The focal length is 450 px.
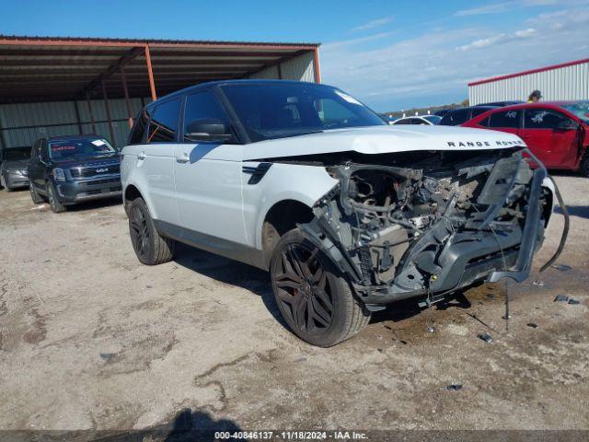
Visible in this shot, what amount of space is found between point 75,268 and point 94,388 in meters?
3.29

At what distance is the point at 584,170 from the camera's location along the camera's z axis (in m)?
8.77

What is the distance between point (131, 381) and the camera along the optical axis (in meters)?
3.02

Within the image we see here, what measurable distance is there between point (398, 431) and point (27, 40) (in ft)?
48.4

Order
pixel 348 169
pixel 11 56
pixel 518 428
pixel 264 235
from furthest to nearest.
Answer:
pixel 11 56, pixel 264 235, pixel 348 169, pixel 518 428

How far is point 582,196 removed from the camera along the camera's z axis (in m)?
7.36

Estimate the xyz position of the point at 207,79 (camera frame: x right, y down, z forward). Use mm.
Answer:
(-4428, -7192, 23141)

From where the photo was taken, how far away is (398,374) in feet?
9.31

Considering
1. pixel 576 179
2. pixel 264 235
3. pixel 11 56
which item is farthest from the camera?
pixel 11 56

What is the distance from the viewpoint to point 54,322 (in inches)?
162

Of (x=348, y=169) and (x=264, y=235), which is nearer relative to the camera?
(x=348, y=169)

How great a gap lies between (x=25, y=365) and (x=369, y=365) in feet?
8.27

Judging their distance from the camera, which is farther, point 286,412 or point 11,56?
point 11,56

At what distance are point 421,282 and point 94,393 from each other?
86.1 inches

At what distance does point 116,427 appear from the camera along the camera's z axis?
256cm

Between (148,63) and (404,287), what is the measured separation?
46.1 ft

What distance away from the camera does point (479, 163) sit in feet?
10.8

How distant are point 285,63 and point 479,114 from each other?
33.9 feet

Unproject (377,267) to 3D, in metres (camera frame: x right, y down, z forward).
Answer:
(0.49, 0.28, 2.69)

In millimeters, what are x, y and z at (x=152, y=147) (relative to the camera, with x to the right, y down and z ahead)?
(-1546, -795, 4941)

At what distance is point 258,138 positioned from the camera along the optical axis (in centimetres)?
355

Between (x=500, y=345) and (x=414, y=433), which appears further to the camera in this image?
(x=500, y=345)

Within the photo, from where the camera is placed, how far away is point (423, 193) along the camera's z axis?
292cm
